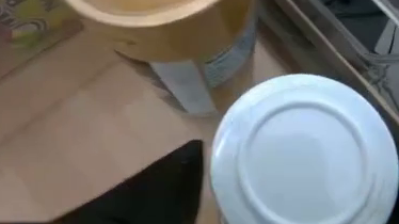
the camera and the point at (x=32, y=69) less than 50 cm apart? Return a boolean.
true
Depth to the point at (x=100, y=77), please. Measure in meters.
approx. 0.219 m
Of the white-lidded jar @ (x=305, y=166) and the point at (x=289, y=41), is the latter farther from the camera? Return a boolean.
true
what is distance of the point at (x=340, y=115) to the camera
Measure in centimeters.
approx. 8.0 cm
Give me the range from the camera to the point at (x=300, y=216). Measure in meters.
approx. 0.081 m
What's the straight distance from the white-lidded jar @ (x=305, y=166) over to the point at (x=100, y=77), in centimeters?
approx. 16.4 cm
